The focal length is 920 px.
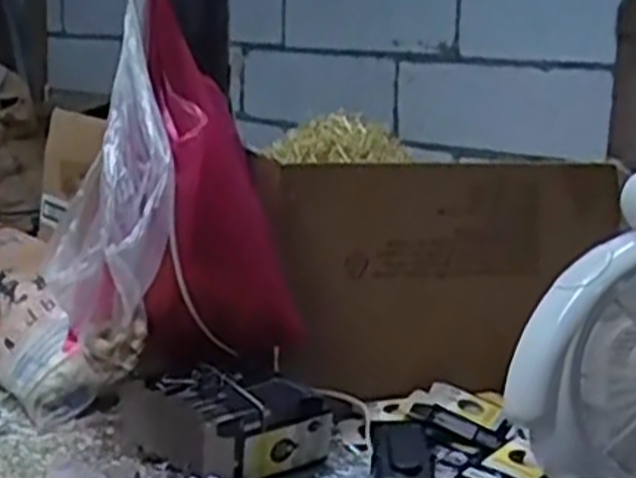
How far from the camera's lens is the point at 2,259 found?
1.00 m

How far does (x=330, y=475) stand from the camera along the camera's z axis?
786 millimetres

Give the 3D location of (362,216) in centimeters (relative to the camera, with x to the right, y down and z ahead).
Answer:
(4.1, -2.0, 84.4)

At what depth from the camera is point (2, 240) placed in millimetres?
1038

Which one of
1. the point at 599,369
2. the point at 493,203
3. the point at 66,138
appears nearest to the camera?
the point at 599,369

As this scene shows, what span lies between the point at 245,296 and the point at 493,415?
0.26 meters

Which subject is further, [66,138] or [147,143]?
[66,138]

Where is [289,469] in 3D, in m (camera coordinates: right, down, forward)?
(-0.024, 0.196, 0.776)

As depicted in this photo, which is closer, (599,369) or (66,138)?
(599,369)

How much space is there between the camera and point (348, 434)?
86.3 cm

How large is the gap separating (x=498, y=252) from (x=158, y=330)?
35.0 centimetres

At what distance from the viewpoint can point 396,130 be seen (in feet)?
9.22

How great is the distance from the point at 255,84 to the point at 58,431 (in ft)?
7.02

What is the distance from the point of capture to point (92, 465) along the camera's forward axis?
78.9 cm

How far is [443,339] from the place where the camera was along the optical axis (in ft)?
3.14

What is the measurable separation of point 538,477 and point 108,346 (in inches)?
14.44

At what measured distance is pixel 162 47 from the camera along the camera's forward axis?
2.603 feet

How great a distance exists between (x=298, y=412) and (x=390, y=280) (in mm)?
188

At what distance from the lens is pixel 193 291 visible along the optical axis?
30.89 inches

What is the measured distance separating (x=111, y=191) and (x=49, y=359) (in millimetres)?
242

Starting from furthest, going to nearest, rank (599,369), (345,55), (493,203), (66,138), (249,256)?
(345,55), (66,138), (493,203), (249,256), (599,369)

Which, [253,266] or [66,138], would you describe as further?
[66,138]

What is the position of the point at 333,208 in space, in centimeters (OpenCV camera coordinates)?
(1.4, -2.8, 83.7)
